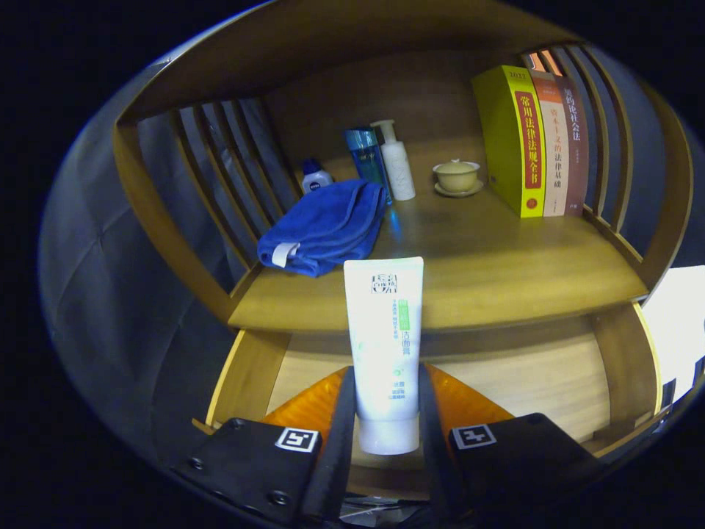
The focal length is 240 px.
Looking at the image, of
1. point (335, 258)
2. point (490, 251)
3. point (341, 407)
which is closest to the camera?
point (341, 407)

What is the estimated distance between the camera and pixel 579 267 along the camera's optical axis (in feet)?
0.610

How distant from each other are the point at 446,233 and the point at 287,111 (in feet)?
1.450

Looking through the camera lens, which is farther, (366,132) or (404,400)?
(366,132)

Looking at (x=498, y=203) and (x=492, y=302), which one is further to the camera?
(x=498, y=203)

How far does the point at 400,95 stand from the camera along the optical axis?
1.123 ft

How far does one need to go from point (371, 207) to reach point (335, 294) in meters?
0.152

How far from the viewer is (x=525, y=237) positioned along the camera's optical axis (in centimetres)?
25.9

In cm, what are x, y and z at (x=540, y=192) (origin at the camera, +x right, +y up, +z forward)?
(26.8, 12.6, 25.6)

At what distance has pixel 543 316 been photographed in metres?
0.167

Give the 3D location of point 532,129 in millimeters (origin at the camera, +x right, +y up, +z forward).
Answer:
(223, 210, 196)

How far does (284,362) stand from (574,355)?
467 millimetres

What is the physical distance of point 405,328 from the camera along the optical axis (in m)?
0.110

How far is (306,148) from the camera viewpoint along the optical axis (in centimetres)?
46.2

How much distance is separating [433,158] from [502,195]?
162 millimetres

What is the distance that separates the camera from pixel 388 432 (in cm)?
9.8

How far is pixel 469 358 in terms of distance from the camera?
280 mm

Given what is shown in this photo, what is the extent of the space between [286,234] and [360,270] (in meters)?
0.261

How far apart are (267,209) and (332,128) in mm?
230

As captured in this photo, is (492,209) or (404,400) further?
(492,209)

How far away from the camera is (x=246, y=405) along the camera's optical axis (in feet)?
0.888

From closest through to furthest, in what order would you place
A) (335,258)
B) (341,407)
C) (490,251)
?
1. (341,407)
2. (490,251)
3. (335,258)

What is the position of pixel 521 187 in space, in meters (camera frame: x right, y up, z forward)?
(0.235, 0.132, 0.266)
